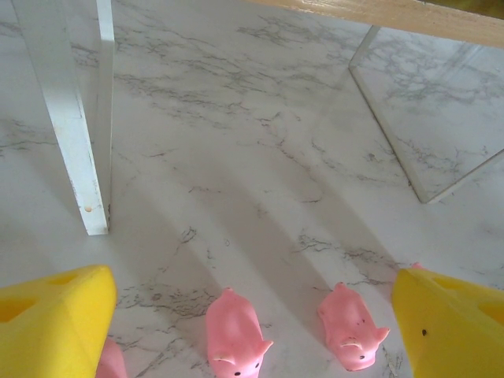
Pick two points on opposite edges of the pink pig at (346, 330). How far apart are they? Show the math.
Physical size ≈ 3.3 cm
Edge pixels: (328, 346), (369, 311)
Size in pixels = √((369 − 328)² + (346 − 311)²) = 54 px
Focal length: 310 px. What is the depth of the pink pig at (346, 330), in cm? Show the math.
Distance from the camera = focal length × physical size / size in pixels = 310 × 3.3 / 54 = 18.9 cm
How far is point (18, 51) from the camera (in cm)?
25.7
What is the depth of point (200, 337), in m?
0.18
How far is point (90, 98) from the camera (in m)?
0.25
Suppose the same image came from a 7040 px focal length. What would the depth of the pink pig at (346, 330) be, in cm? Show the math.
Distance from the camera = focal length × physical size / size in pixels = 7040 × 3.3 / 54 = 430.2 cm
